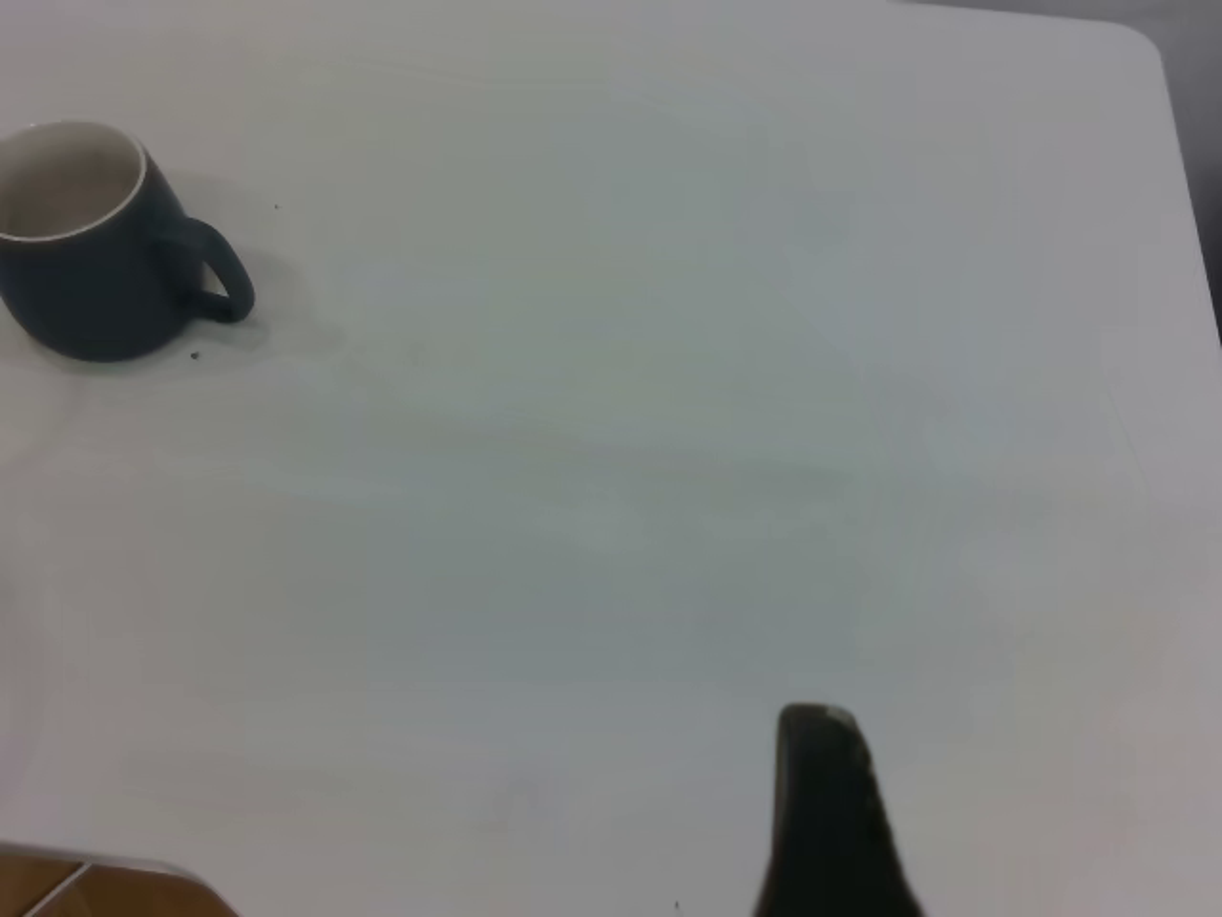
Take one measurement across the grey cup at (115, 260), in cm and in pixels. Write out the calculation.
Actual size ~ 10.8 cm
Edges: (65, 120), (148, 352)
Size in pixels = sqrt((148 - 65)**2 + (352 - 120)**2) = 246 px
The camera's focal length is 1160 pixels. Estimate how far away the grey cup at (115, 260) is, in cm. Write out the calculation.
Depth = focal length * actual size / size in pixels = 1160 * 10.8 / 246 = 50.9 cm
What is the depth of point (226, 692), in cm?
47.5
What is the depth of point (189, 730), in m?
0.467
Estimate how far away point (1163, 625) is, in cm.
49.2
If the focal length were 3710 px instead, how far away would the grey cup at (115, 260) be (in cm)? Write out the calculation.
Depth = focal length * actual size / size in pixels = 3710 * 10.8 / 246 = 162.9 cm
